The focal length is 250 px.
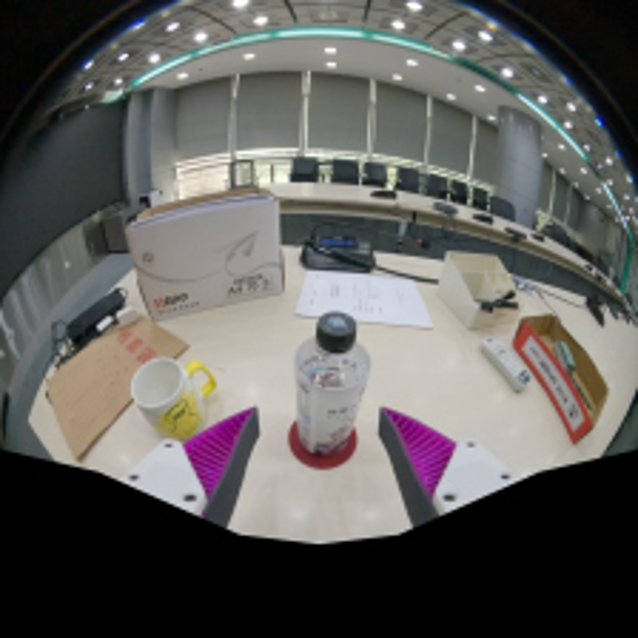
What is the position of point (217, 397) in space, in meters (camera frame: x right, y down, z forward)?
(-0.155, 0.120, 0.341)

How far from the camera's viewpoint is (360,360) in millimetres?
201

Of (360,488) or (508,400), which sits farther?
(508,400)

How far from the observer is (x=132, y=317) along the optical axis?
452 mm

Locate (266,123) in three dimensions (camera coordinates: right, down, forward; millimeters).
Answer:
(-1066, -3806, 3670)

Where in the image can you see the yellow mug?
(172, 394)

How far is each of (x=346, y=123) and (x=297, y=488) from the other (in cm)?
551.4

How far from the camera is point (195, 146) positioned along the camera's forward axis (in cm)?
362.9

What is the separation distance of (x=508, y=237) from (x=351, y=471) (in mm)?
2264

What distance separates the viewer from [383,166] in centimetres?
415.3

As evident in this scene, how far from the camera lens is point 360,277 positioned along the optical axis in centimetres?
65.3

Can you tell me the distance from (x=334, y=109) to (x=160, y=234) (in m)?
5.202

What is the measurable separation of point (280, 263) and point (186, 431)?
383 millimetres

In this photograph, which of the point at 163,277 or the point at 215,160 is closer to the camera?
the point at 163,277

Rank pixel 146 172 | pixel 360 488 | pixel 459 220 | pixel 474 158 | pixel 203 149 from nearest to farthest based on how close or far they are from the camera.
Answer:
1. pixel 360 488
2. pixel 459 220
3. pixel 146 172
4. pixel 203 149
5. pixel 474 158

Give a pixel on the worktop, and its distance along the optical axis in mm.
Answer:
(428,357), 429 mm

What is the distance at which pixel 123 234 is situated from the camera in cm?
260.9

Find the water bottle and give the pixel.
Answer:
[328,388]

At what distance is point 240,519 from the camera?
20.0cm

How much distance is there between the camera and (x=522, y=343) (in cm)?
42.5
